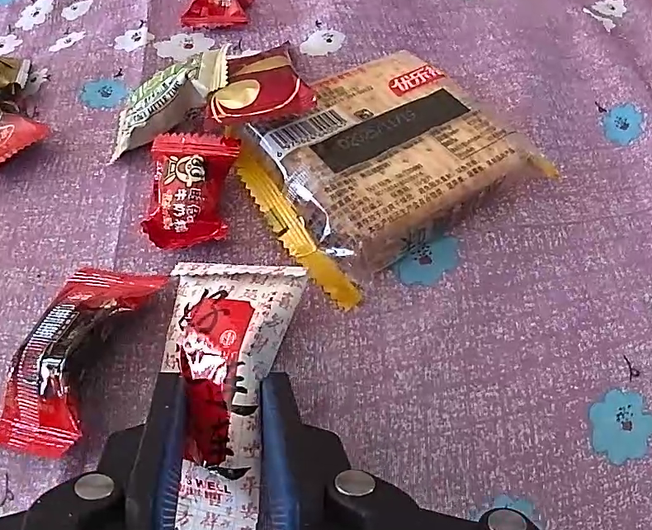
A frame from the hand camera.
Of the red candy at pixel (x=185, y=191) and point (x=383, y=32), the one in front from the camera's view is the red candy at pixel (x=185, y=191).
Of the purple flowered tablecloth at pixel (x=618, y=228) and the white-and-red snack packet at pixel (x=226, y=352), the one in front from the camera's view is the white-and-red snack packet.
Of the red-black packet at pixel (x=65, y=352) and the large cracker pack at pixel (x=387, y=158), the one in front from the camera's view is the red-black packet.
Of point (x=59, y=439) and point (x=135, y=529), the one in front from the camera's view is point (x=135, y=529).
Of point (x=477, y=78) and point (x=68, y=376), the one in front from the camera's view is point (x=68, y=376).
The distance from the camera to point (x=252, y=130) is 16.1 cm.
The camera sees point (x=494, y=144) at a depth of 16.1 cm.
